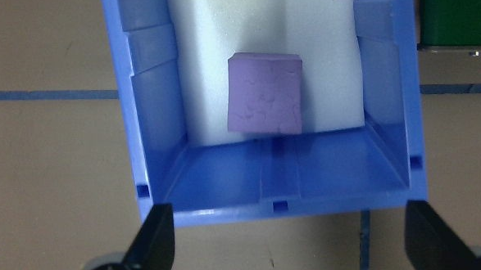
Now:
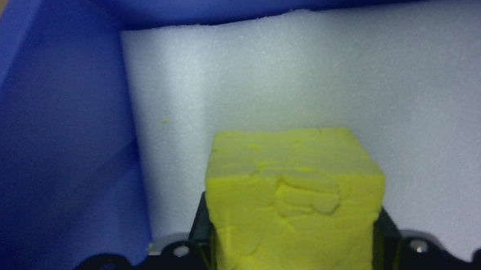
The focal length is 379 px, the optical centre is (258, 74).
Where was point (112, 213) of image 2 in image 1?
out of view
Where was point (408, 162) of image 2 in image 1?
out of view
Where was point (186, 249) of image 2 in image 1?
on the gripper
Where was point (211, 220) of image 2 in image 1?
on the gripper
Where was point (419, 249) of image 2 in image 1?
on the gripper
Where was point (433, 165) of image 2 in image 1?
out of view
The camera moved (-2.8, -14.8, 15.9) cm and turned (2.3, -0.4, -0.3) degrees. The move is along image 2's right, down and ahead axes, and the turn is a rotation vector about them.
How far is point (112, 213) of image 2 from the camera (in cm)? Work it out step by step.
In image 1: out of view, so can't triangulate
Depth by eye ≈ 15.5 cm
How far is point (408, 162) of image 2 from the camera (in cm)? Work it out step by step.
In image 1: out of view, so can't triangulate
Depth by eye ≈ 18.0 cm
